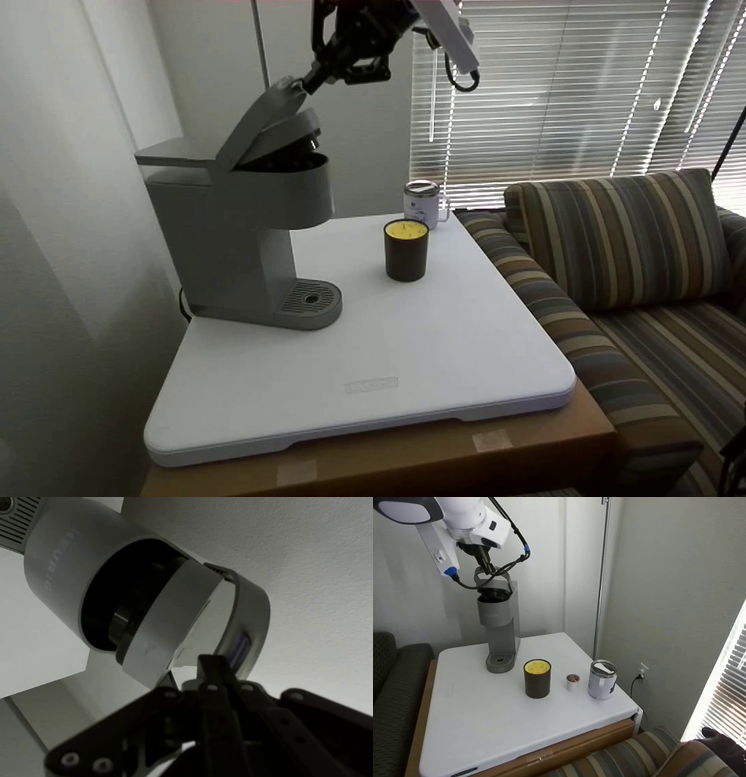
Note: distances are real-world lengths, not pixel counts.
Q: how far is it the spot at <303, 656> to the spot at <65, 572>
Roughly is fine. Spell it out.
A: Five hundred twenty-one millimetres.
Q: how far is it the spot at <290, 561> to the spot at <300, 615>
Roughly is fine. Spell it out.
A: One hundred four millimetres.
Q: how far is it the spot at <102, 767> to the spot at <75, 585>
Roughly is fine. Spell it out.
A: One hundred fifty-seven millimetres.
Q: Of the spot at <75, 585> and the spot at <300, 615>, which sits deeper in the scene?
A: The spot at <300, 615>.
